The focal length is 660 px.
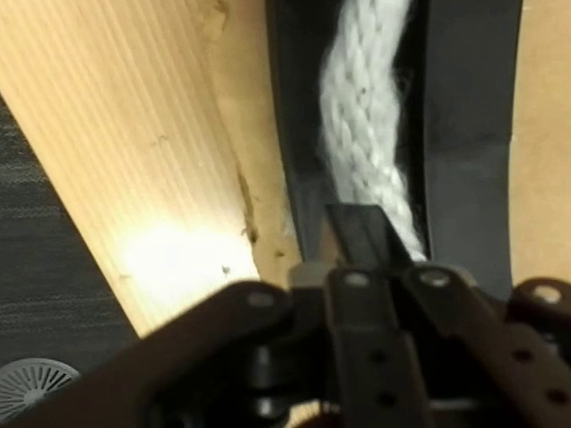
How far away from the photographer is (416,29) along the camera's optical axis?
0.549 feet

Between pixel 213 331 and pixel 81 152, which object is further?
pixel 81 152

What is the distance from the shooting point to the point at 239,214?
0.879ft

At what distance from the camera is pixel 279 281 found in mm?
213

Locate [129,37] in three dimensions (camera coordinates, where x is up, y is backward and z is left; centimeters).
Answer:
(6.3, -23.1, 5.5)

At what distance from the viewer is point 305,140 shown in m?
0.18

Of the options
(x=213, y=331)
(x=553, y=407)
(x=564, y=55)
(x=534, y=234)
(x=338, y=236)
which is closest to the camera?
(x=553, y=407)

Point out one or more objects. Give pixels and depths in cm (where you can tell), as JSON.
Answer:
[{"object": "rope", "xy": [362, 101]}, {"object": "board", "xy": [470, 82], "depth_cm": 17.8}]

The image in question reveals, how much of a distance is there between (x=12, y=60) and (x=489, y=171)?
164 mm

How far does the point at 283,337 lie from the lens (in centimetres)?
11.8

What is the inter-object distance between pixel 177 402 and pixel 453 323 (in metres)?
0.05

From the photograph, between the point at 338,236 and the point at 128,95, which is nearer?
the point at 338,236

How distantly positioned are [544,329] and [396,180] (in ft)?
0.25

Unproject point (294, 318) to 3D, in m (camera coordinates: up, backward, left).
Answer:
(-0.019, -0.121, -0.002)

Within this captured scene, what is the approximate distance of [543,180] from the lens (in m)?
0.22

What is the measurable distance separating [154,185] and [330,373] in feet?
0.55

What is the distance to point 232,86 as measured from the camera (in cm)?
18.6

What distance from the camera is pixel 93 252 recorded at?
0.27 m
